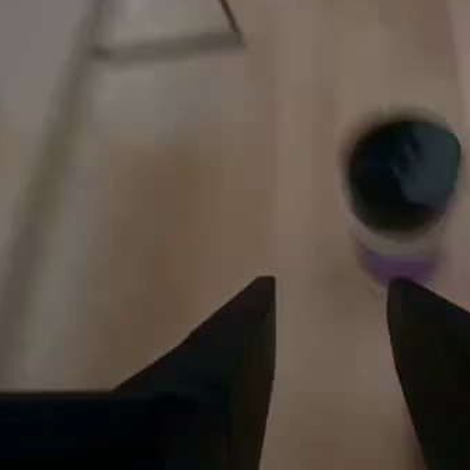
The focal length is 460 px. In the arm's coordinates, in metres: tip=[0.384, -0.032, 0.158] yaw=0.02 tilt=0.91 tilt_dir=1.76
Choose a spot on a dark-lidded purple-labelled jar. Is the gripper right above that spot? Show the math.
Dark-lidded purple-labelled jar: at (401, 197)
Spot straight below the gripper: (377, 407)
Offset right in the image ~ 0.022 m
Offset up in the image ~ 0.058 m
Image right, in the arm's axes = (cos(yaw), sin(yaw)) = (cos(0.02), sin(0.02)) = (1.000, 0.020)
Image up, in the arm's axes = (-sin(yaw), cos(yaw)) = (-0.020, 1.000)
Move = offset right * image right + offset up * image up = 0.022 * (1.000, 0.020) + 0.058 * (-0.020, 1.000) = (0.021, 0.058) m
Goal = tip + move = (0.384, -0.032) + (0.021, 0.058) = (0.405, 0.026) m
Length of the move = sqrt(0.021**2 + 0.058**2) = 0.062 m
Lined up (within 0.02 m)? 0.062 >= 0.02, so no
